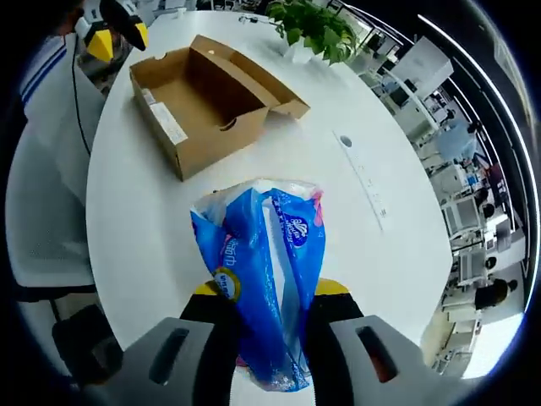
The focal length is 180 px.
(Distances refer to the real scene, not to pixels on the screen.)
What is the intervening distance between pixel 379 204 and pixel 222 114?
413mm

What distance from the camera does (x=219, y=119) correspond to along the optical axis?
1.031 ft

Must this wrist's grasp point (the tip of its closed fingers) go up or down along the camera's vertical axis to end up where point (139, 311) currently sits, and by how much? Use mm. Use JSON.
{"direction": "down", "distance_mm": 100}

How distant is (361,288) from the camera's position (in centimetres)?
28.5

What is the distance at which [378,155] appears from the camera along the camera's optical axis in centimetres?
47.0

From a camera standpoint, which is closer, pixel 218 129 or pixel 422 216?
pixel 218 129

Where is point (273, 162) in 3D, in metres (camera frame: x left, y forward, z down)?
(-0.004, 0.321, -0.068)

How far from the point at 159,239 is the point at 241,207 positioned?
0.635 ft

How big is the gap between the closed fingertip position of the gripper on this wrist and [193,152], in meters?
0.184

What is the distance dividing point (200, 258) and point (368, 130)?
609mm

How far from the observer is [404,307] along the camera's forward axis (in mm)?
303

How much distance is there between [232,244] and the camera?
0.082m

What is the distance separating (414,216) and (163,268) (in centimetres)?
65.9

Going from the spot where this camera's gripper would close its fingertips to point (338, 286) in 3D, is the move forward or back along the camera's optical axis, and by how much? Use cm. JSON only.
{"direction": "back", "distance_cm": 4.5}

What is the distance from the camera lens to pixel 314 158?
0.361 m

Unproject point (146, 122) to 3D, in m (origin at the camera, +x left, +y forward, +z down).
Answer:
(0.246, 0.264, -0.154)

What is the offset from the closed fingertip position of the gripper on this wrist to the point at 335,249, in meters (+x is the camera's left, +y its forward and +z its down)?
(-0.103, 0.169, 0.034)

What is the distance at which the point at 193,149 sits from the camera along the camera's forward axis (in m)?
0.207

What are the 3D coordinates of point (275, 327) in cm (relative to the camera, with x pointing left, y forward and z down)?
(-0.2, 6.1, 5.4)

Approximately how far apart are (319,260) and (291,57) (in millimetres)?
744

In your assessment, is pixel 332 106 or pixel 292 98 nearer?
pixel 292 98

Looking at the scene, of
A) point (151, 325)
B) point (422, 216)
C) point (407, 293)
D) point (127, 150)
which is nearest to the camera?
point (151, 325)

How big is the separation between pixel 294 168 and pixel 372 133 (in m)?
0.396

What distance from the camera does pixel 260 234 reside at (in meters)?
0.080

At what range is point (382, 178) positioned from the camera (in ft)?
1.419

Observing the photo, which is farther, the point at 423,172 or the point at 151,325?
the point at 423,172

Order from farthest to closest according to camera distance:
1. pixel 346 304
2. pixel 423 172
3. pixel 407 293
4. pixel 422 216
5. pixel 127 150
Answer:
pixel 423 172
pixel 422 216
pixel 407 293
pixel 127 150
pixel 346 304
